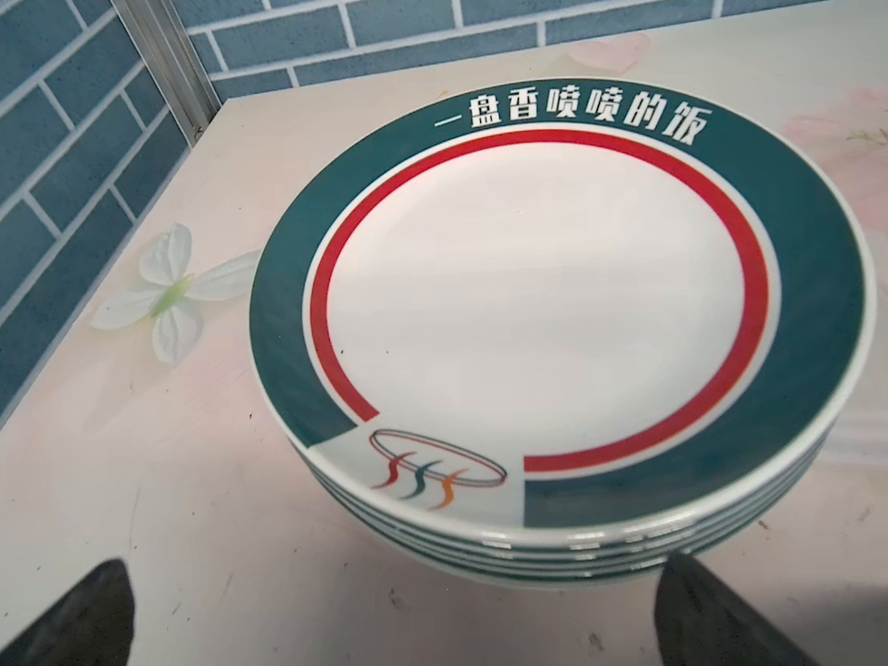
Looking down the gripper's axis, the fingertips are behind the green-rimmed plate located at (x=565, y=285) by 0.120 m.
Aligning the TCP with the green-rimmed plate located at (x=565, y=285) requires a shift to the right.
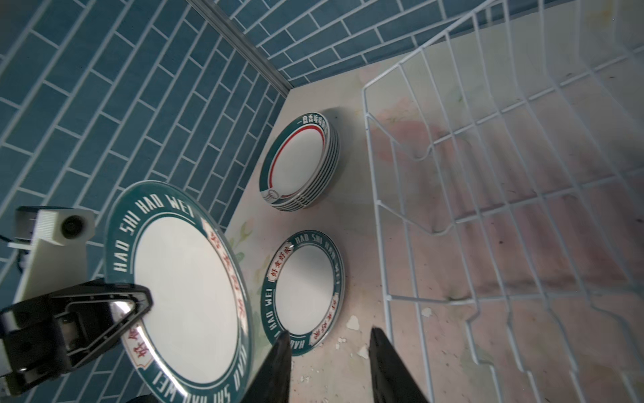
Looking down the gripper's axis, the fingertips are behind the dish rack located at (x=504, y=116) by 0.243 m.
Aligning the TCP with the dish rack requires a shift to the right.
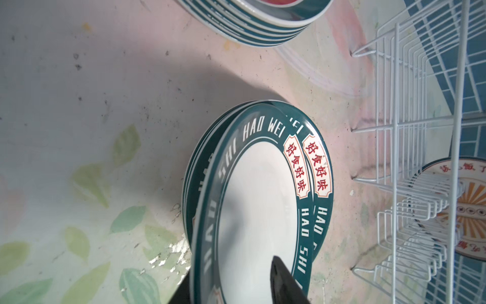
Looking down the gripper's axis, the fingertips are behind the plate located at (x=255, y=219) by 0.056 m.
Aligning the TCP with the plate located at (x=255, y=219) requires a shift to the right.
